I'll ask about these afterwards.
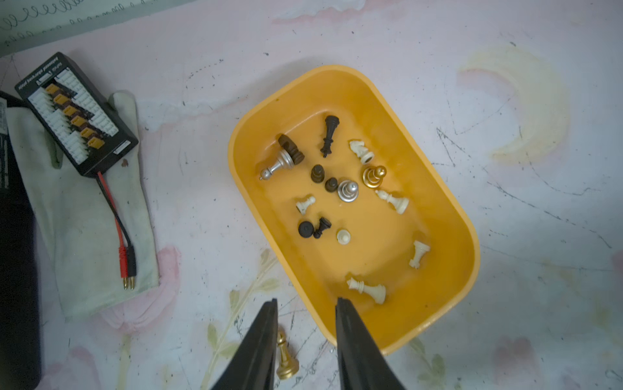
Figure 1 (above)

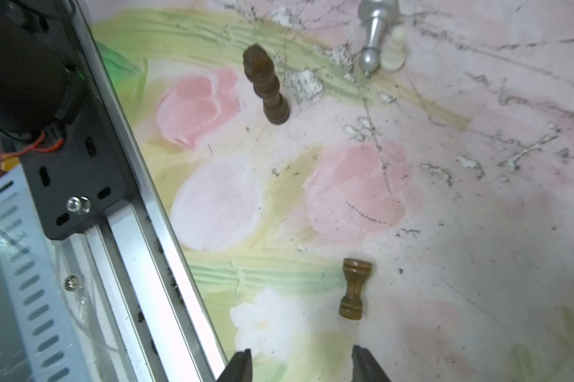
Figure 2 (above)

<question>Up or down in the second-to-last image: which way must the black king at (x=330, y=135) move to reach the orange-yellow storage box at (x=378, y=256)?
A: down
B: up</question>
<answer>A</answer>
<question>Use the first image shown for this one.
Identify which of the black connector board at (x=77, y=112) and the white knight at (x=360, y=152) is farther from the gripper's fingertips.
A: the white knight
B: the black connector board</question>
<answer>B</answer>
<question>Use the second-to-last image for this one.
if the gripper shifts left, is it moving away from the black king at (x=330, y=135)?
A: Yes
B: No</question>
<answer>A</answer>
